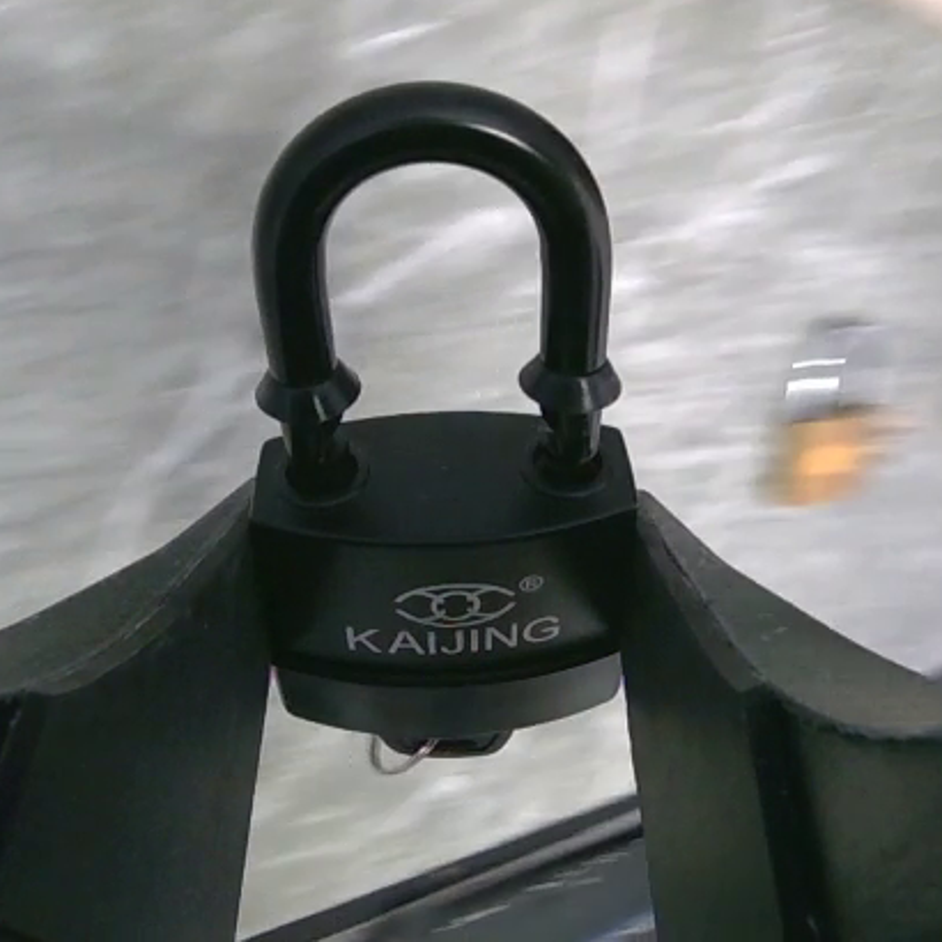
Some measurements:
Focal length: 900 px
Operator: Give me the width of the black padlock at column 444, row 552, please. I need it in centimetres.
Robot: about 4.4 cm
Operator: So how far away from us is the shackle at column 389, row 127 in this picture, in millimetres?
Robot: about 99 mm
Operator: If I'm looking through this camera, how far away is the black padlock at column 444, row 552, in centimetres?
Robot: about 11.7 cm
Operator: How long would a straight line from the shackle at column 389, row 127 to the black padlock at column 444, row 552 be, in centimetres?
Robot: about 5.3 cm
